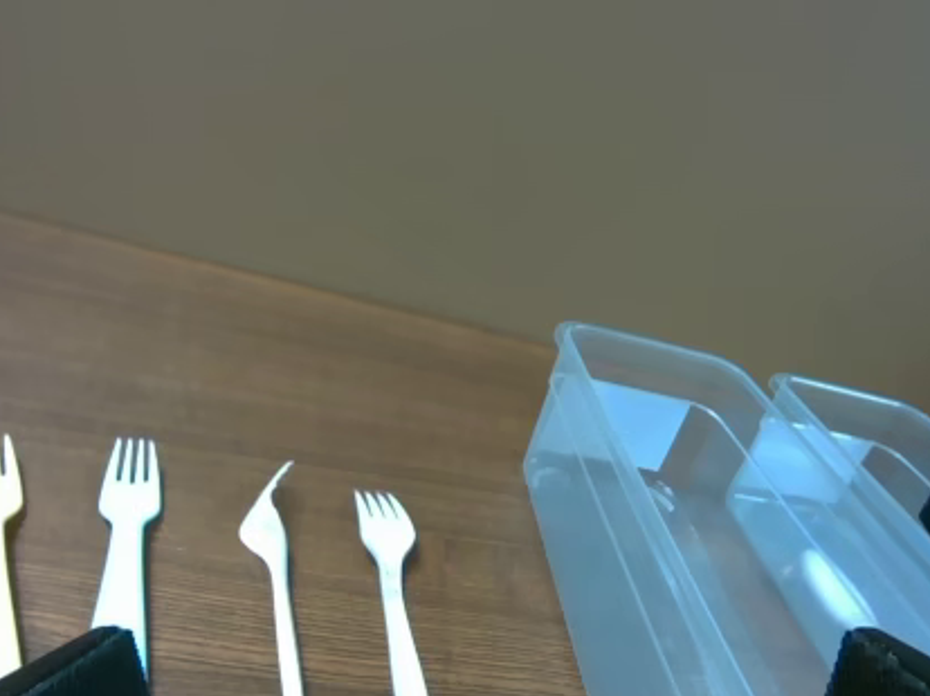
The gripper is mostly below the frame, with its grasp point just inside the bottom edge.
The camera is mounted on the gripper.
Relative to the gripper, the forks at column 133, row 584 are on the left.
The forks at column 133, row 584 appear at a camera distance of 30.0 cm.
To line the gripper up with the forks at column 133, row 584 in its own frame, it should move 14.8 cm left and 12.7 cm down.
